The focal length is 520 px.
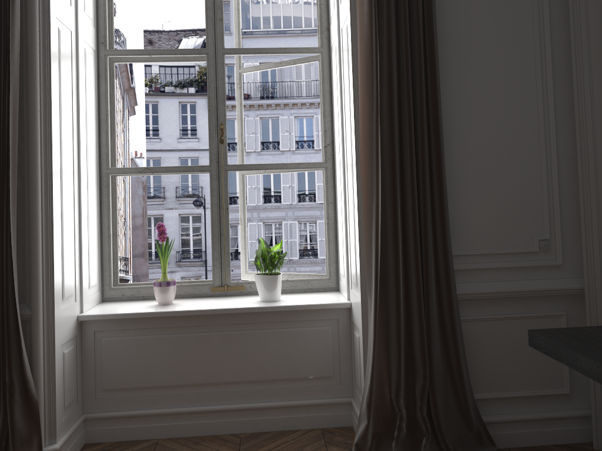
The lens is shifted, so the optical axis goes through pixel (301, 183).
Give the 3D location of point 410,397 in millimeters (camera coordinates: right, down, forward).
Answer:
(510, 1002, 2432)

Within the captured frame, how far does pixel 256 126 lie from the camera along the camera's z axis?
20.2 feet

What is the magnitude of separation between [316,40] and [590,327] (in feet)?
16.1

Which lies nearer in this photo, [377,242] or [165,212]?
[377,242]

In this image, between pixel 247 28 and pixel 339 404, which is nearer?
pixel 339 404

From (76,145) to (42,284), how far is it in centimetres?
79

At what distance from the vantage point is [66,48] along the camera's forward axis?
2.73 meters

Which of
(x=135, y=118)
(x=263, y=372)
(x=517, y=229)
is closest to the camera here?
(x=517, y=229)

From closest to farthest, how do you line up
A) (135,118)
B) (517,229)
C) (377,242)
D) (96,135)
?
1. (377,242)
2. (517,229)
3. (96,135)
4. (135,118)

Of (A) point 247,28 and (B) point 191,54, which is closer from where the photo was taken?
(B) point 191,54

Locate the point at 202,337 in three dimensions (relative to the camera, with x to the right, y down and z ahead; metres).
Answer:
(-0.54, 0.85, 2.87)

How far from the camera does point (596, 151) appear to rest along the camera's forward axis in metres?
2.53

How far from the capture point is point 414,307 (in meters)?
2.46

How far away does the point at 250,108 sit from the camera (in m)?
6.15

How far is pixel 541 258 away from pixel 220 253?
182 centimetres

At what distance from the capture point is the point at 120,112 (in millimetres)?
5887

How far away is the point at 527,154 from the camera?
2.68 metres

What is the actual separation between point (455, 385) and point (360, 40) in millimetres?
1720

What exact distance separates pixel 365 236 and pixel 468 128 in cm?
79

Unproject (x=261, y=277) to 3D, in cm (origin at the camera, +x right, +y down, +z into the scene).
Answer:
(-23, 54, 298)

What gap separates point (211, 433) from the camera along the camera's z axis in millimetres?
2832

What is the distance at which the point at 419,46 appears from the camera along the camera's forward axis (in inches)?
99.2

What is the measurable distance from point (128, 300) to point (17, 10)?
171 centimetres
